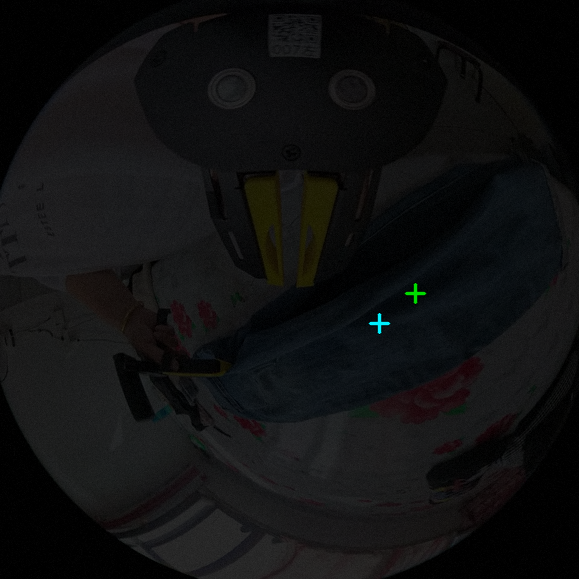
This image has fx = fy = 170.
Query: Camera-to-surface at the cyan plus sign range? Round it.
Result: 8 inches.
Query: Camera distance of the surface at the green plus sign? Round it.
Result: 7 inches.
